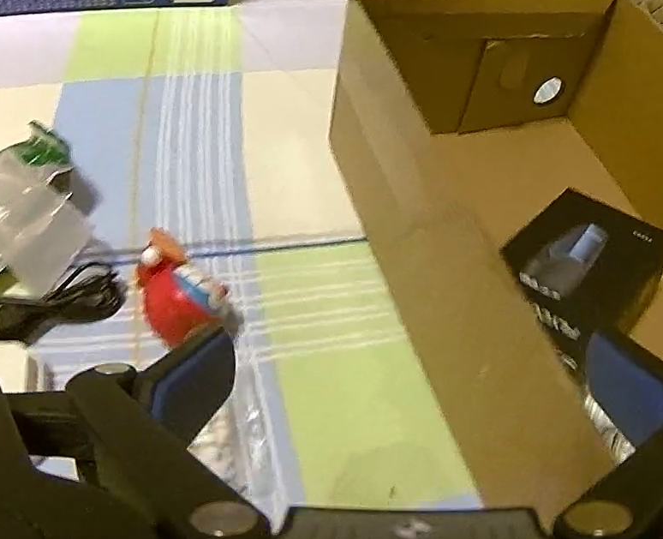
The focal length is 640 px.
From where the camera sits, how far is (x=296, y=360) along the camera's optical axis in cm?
35.7

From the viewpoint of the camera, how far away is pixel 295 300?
0.380 metres

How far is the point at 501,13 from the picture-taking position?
38.8cm

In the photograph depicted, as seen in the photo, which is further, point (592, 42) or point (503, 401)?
point (592, 42)

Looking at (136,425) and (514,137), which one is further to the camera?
(514,137)

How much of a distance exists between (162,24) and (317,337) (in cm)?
32.3

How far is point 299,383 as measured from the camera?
348mm

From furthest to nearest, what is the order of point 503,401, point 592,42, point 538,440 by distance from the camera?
point 592,42, point 503,401, point 538,440

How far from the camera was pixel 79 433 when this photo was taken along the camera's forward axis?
9.3 cm

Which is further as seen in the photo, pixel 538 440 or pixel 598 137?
pixel 598 137

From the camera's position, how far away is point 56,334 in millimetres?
346

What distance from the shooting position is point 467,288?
0.893ft

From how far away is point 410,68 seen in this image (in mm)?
409

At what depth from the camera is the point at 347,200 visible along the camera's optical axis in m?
0.429

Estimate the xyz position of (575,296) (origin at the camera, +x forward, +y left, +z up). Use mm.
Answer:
(339, -135, -17)

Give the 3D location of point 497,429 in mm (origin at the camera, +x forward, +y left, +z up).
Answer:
(277, -73, -74)

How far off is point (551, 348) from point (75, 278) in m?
0.265

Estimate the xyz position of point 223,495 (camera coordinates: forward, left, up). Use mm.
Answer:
(70, 13, -26)

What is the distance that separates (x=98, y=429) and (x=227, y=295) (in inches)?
10.25

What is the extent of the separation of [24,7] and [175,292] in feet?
1.179

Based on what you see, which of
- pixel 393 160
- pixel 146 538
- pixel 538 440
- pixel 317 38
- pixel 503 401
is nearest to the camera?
pixel 146 538

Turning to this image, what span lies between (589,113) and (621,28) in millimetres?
81
